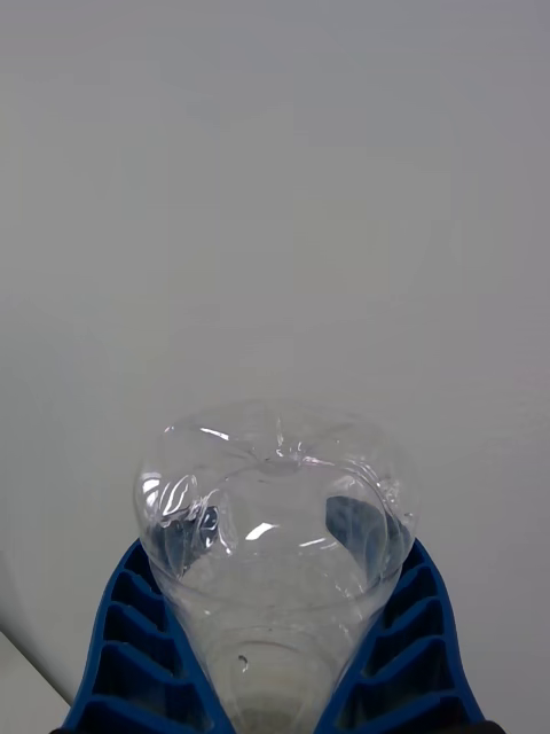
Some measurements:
The distance between the lens and pixel (x=464, y=188) is 21.0 centimetres.
Of pixel (x=299, y=293) and pixel (x=24, y=491), the more distant from the viewpoint is pixel (x=24, y=491).
Between pixel (x=462, y=311) and pixel (x=178, y=342), the one lying at greater depth is pixel (x=178, y=342).
Of the pair pixel (x=444, y=496) and pixel (x=246, y=389), the one farther out is pixel (x=246, y=389).
